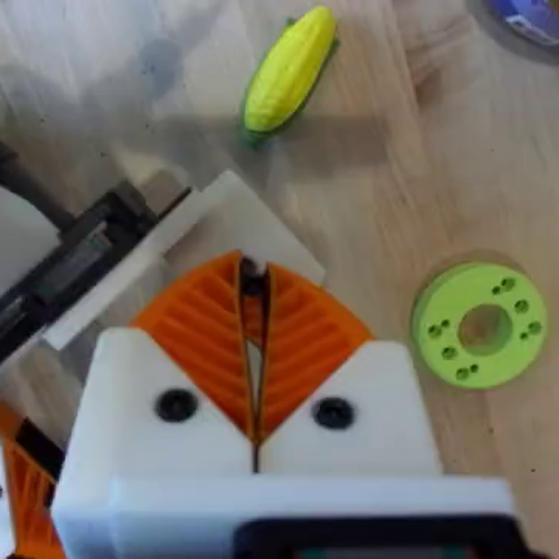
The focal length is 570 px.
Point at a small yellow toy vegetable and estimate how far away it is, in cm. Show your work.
Position in the image: (291, 70)
Edges: (261, 60), (313, 91)
Size in pixels = √((313 - 261)² + (91 - 60)²) = 61 px
Actual size ≈ 3.6 cm
Depth = focal length × actual size / size in pixels = 570 × 3.6 / 61 = 33.6 cm
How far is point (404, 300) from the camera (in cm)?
40.2
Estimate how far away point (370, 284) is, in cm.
39.8
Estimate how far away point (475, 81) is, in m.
0.373
